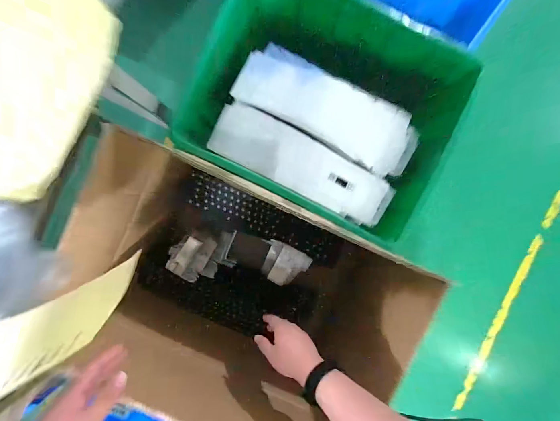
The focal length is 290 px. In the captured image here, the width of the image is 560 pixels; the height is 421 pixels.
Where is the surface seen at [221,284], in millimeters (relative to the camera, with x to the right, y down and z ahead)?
(-174, 219, 858)

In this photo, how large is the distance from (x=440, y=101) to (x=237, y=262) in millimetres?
706

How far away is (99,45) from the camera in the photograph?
0.599 ft

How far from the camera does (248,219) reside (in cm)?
80.6

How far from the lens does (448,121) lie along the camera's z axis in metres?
0.69

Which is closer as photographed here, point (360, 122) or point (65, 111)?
point (65, 111)

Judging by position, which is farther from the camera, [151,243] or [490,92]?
[490,92]

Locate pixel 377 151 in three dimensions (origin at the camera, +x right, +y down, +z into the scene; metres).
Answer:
(0.243, -0.146, 0.721)

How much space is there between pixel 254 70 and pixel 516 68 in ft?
2.34

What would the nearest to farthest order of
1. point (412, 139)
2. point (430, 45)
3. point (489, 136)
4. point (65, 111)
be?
point (65, 111) < point (430, 45) < point (412, 139) < point (489, 136)

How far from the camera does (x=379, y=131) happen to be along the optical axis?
28.12 inches

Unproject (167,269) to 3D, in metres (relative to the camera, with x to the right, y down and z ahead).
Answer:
(-0.303, 0.159, 0.779)

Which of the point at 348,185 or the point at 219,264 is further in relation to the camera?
the point at 219,264

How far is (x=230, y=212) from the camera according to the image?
822 millimetres

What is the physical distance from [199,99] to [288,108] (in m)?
0.22

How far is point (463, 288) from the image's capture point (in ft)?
1.95

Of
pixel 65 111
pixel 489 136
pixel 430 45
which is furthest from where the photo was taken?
pixel 489 136

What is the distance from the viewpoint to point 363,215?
71.8cm

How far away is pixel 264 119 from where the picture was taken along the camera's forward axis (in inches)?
29.57

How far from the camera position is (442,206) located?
0.66 metres

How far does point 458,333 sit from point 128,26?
0.92 metres

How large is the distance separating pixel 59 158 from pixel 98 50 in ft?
0.24

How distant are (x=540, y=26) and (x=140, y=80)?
1001mm
